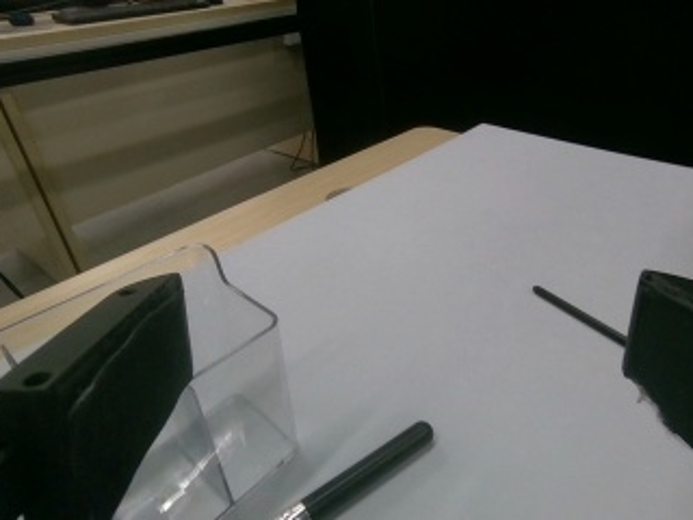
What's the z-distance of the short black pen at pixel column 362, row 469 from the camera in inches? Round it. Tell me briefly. 9 in.
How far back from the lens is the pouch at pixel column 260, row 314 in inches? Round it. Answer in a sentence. I don't see any pouch in this image.
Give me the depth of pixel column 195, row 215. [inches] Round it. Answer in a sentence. Its depth is about 70 in.
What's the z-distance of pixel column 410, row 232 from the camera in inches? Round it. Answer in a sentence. I'd estimate 16 in.
